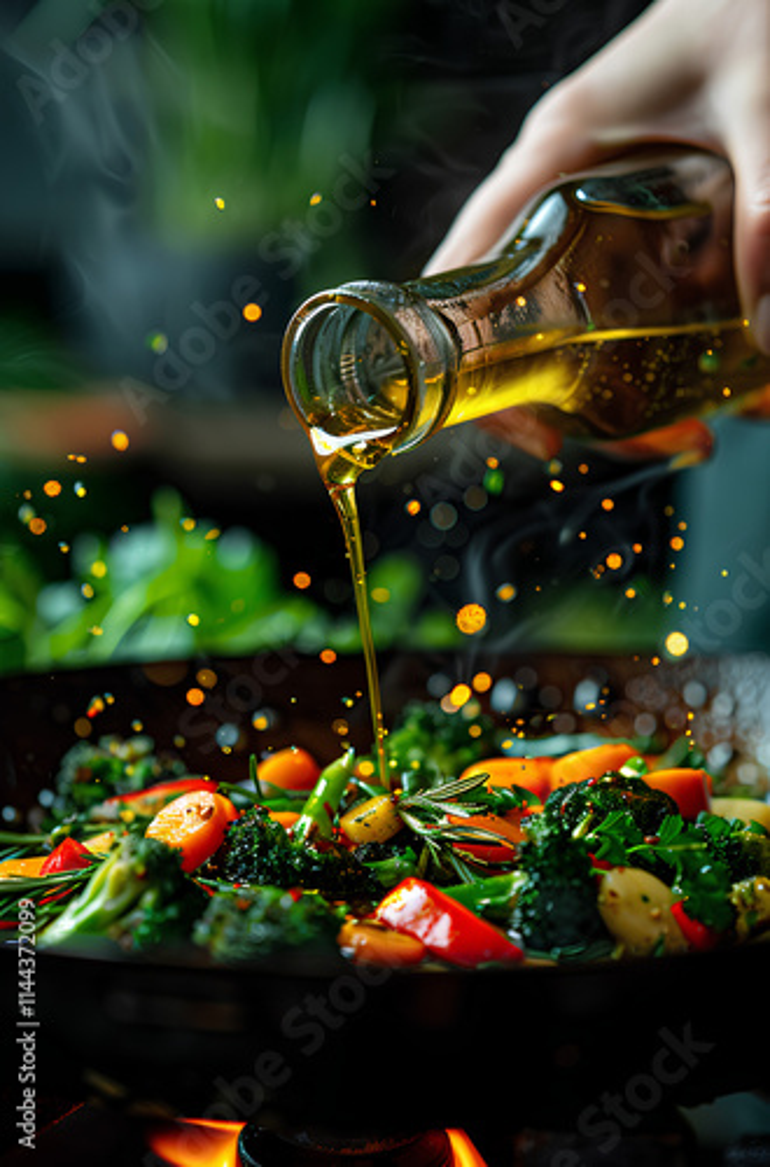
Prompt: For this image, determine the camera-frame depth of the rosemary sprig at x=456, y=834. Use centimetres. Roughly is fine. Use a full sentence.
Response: The rosemary sprig at x=456, y=834 has a depth from the camera of 47 cm.

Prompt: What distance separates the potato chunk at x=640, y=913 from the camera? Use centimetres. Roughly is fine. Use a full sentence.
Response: Along the camera's viewing axis, the potato chunk at x=640, y=913 is 40 cm out.

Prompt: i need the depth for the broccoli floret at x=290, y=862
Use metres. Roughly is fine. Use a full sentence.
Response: The distance between the lens and the broccoli floret at x=290, y=862 is 0.44 m.

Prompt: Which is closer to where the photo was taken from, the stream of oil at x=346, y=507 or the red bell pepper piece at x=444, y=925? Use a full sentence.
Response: Depth-wise, of the stream of oil at x=346, y=507 and the red bell pepper piece at x=444, y=925, the nearer is the red bell pepper piece.

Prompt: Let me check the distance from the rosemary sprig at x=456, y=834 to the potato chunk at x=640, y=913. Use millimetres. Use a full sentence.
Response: Measured point to point, the rosemary sprig at x=456, y=834 and the potato chunk at x=640, y=913 are 78 mm apart.

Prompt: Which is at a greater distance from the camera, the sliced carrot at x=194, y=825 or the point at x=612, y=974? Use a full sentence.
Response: Of the two, the sliced carrot at x=194, y=825 and the point at x=612, y=974, the farther is the sliced carrot at x=194, y=825.

